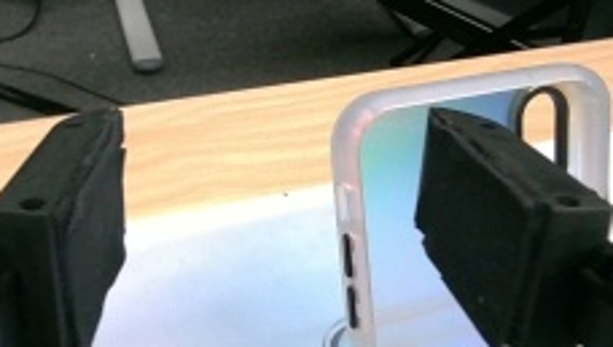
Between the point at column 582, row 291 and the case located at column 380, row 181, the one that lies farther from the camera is the case located at column 380, row 181.
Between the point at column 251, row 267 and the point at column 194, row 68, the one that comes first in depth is the point at column 251, row 267.
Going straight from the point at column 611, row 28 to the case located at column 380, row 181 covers 922mm.
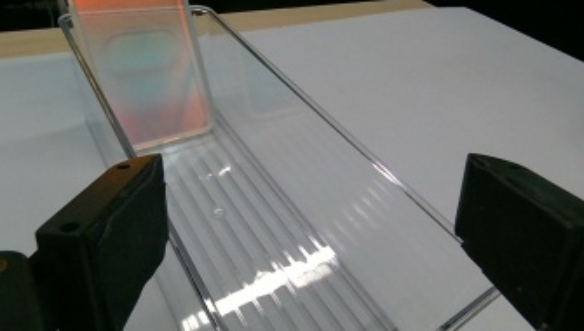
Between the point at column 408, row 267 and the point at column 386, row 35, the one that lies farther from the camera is the point at column 386, row 35.
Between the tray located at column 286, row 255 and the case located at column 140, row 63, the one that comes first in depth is the tray.
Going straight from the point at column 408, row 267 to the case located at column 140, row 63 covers 216mm.
